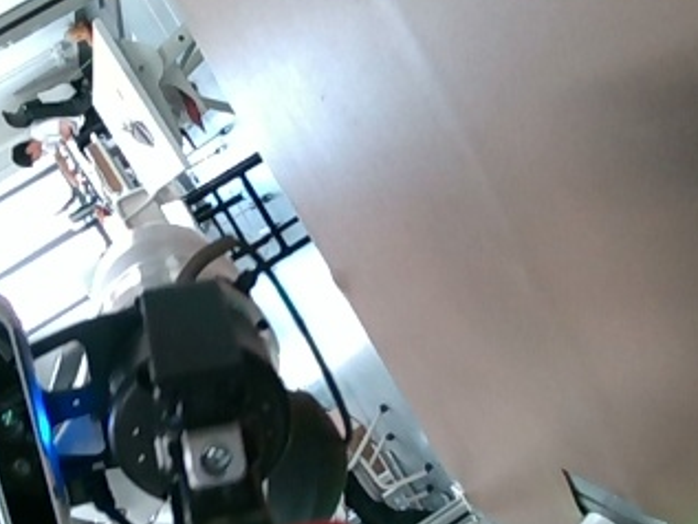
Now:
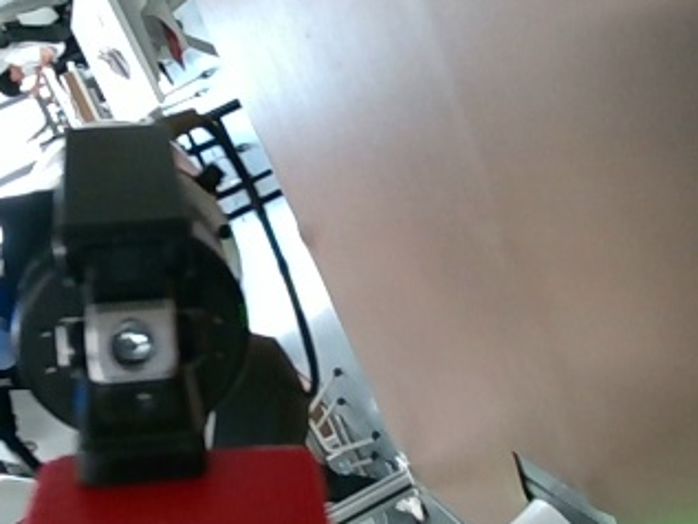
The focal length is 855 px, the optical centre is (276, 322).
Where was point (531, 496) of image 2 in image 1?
[585, 510]
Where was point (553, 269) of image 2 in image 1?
[577, 294]
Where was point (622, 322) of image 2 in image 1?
[646, 337]
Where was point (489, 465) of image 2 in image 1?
[541, 484]
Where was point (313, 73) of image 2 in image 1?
[332, 131]
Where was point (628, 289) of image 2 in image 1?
[647, 307]
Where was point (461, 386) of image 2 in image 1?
[505, 411]
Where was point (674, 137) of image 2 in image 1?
[668, 168]
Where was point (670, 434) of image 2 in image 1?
out of view
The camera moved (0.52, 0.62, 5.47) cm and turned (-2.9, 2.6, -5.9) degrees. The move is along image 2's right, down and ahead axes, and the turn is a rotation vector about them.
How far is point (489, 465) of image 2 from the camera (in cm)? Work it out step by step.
Same point in image 1: (541, 484)
Lens distortion: small
With the camera's turn undone = (541, 484) rotated by (2.9, -2.6, 5.9) degrees = (482, 462)
Parallax in x = 482 − 489 = -7 px, too small to triangulate
Estimated depth ≈ 106.7 cm
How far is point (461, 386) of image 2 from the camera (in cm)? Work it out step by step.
Same point in image 1: (505, 411)
Lens distortion: small
With the camera's turn undone = (505, 411) rotated by (2.9, -2.6, 5.9) degrees = (455, 387)
Parallax in x = 455 − 461 = -6 px, too small to triangulate
Estimated depth ≈ 103.0 cm
